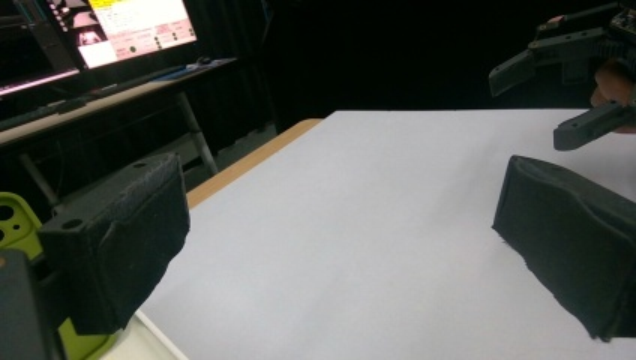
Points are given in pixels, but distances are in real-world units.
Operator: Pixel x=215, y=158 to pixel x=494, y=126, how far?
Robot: approx 226.0 centimeters
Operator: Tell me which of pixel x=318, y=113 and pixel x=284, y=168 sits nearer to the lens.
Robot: Pixel x=284, y=168 is nearer.
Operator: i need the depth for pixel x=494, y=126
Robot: It's roughly 49.0 centimeters from the lens.
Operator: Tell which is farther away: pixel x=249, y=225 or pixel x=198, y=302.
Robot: Pixel x=249, y=225, by depth.
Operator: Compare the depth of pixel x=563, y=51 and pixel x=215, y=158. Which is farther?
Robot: I'd go with pixel x=215, y=158.
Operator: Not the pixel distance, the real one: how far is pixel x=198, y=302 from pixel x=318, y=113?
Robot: Around 146.6 centimeters, point to point.
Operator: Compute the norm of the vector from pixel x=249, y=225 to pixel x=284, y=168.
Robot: 14.7 centimeters
